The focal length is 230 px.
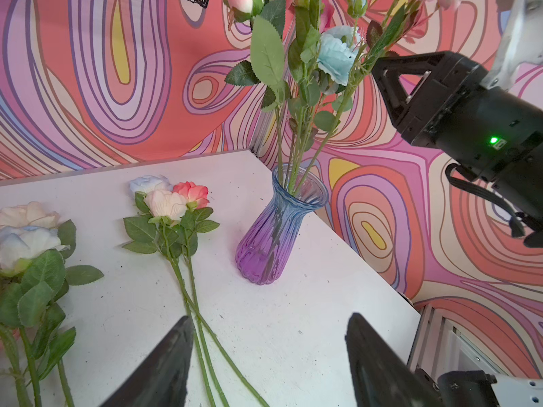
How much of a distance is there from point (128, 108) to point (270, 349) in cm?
56.1

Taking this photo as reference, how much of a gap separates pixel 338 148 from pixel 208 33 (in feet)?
1.47

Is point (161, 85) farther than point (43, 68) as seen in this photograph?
Yes

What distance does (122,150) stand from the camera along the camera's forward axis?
22.09 inches

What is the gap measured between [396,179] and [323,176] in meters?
0.22

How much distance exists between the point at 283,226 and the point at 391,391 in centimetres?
32.5

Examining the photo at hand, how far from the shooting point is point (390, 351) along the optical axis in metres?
0.07

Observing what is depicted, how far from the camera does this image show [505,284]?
1.687ft

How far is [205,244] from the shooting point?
0.48m

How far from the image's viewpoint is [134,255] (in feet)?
1.35

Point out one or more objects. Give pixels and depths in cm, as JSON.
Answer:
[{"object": "table", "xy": [311, 317], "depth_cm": 46.1}, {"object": "purple vase", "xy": [265, 243], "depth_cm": 41.0}]

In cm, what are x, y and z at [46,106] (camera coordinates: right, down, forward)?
(-42.2, -16.9, 41.6)

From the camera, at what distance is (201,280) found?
16.83 inches

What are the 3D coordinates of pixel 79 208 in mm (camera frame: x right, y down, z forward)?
(-372, 8, 436)

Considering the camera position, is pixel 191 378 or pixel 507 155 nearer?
pixel 507 155

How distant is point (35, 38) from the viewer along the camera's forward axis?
1.181 feet

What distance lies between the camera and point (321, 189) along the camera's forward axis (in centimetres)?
38.7
